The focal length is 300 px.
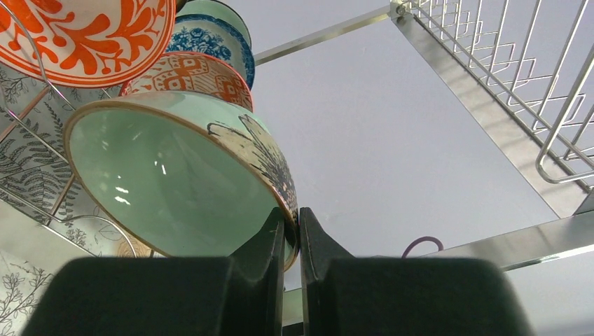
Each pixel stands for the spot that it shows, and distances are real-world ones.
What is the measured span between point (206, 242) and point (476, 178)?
655mm

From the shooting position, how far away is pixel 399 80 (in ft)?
2.12

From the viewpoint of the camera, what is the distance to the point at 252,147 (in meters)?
0.12

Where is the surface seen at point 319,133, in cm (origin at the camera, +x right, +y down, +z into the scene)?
(4.6, -8.4, 67.3)

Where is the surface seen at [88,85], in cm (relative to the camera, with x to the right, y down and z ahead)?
(-13.8, -5.7, 19.6)

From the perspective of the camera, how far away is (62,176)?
232 millimetres

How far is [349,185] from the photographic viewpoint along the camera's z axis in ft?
2.24

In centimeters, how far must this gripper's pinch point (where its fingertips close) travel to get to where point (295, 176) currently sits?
54.1

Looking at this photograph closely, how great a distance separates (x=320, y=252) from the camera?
0.09 m

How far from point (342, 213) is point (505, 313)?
26.51 inches

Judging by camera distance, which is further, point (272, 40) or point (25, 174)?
point (272, 40)

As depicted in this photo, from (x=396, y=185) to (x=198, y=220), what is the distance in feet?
1.85

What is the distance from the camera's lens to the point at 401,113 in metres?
0.65

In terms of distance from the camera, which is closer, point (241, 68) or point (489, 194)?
point (241, 68)

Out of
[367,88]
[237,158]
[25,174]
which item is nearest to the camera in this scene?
[237,158]

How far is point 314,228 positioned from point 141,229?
0.12m

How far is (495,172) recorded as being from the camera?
656 mm

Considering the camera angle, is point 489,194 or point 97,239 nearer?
point 97,239

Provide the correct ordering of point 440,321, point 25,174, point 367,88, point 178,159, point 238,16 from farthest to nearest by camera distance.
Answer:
point 367,88, point 238,16, point 25,174, point 178,159, point 440,321

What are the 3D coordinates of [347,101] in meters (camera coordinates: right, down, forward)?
(0.108, -0.153, 0.659)

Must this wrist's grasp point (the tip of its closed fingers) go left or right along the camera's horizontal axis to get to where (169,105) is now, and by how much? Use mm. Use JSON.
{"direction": "left", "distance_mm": 48}

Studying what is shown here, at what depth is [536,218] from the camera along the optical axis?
2.169ft

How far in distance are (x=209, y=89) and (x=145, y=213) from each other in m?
0.17

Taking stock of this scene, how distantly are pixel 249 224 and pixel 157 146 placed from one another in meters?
0.07

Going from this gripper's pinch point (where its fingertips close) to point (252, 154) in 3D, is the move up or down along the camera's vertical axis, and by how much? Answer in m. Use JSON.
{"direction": "up", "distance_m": 0.025}

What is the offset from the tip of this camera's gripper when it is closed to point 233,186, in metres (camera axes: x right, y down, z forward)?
(-0.037, -0.009, 0.033)

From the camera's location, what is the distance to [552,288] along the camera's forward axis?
681mm
